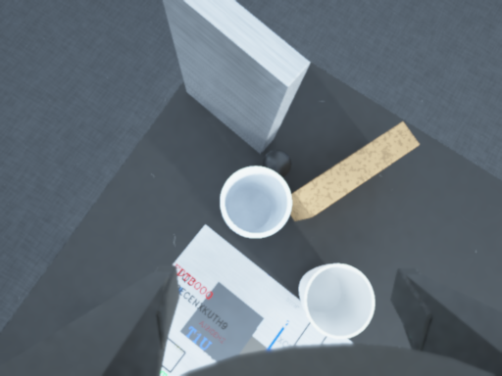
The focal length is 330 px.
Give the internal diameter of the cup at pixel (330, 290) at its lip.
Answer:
about 5.6 cm
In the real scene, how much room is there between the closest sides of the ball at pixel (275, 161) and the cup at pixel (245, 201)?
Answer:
about 1.3 cm
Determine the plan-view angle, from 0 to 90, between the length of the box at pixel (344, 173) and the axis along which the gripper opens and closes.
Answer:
about 34 deg
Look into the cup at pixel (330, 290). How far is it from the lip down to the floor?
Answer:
about 5.3 cm
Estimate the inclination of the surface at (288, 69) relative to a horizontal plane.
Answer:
about 0 deg
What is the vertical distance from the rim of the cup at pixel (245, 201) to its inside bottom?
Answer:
about 7.0 cm
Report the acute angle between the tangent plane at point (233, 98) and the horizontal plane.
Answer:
about 90 deg
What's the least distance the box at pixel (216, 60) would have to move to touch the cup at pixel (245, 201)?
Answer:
about 3.2 cm
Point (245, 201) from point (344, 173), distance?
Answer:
about 10.3 cm
